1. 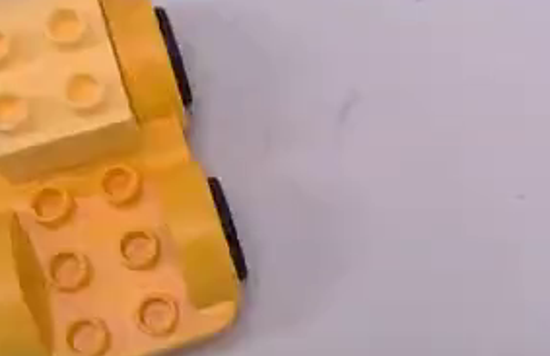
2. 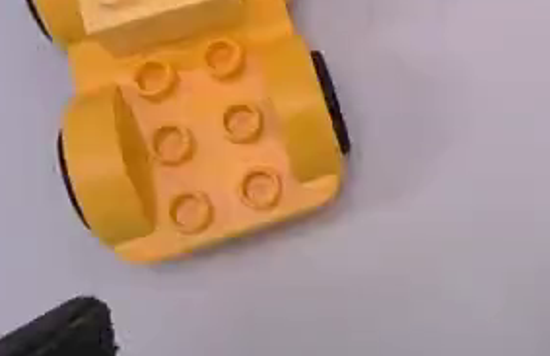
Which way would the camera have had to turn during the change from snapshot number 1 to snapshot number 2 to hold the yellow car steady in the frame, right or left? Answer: Right
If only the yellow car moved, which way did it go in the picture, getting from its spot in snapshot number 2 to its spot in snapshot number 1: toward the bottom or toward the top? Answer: Toward the bottom
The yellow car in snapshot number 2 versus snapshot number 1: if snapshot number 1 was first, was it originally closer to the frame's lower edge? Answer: Yes
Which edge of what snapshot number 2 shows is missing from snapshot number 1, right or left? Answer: Left
